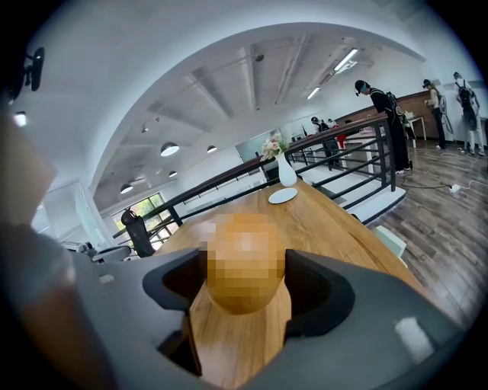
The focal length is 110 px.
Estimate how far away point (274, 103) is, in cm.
524.9
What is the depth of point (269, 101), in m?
4.939
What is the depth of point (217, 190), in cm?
672.2
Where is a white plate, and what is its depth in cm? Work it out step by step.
Location: (282, 196)
Edge pixels: (268, 200), (296, 191)
Span in pixels = √((296 - 268)² + (200 - 191)²) = 29 px
Actual span ≈ 15.4 cm
Depth = focal length · actual span / span in pixels = 110 · 15.4 / 29 = 58.4 cm
